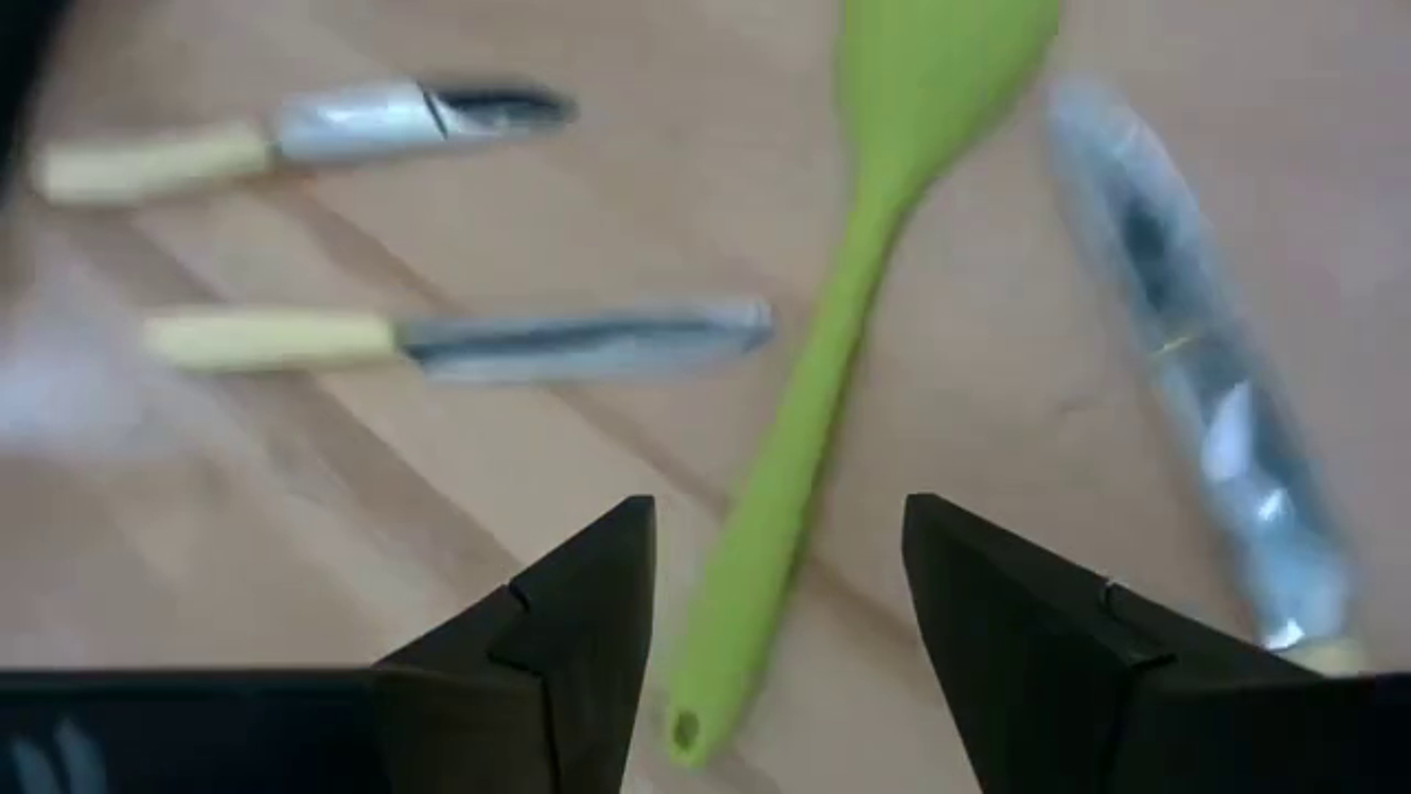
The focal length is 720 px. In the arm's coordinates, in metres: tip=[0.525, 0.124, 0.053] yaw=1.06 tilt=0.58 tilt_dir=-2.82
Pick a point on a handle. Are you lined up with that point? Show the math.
Handle: at (217, 340)
Spot straight below the gripper: (856, 493)
Gap right in the picture ≈ -0.199 m
Gap up in the picture ≈ 0.040 m
Picture right, in the arm's axes = (cos(yaw), sin(yaw)) = (cos(1.06), sin(1.06)) = (0.489, 0.872)
Picture up, in the arm's axes = (-sin(yaw), cos(yaw)) = (-0.872, 0.489)
Move = gap right · picture right + gap up · picture up = -0.199 · (0.489, 0.872) + 0.040 · (-0.872, 0.489) = (-0.132, -0.154) m
Target = tip + move = (0.525, 0.124) + (-0.132, -0.154) = (0.393, -0.030) m
Length of the move = √((-0.132)² + (-0.154)²) = 0.203 m
Lined up (within 0.02 m)? 0.203 ≥ 0.02, so no
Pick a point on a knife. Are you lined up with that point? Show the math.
Knife: at (1138, 223)
Spot straight below the gripper: (856, 493)
Gap right in the picture ≈ 0.053 m
Gap up in the picture ≈ 0.054 m
Picture right, in the arm's axes = (cos(yaw), sin(yaw)) = (cos(1.06), sin(1.06)) = (0.489, 0.872)
Picture up, in the arm's axes = (-sin(yaw), cos(yaw)) = (-0.872, 0.489)
Move = gap right · picture right + gap up · picture up = 0.053 · (0.489, 0.872) + 0.054 · (-0.872, 0.489) = (-0.021, 0.073) m
Target = tip + move = (0.525, 0.124) + (-0.021, 0.073) = (0.504, 0.197) m
Length of the move = √((-0.021)² + 0.073²) = 0.076 m
Lined up (within 0.02 m)? 0.076 ≥ 0.02, so no
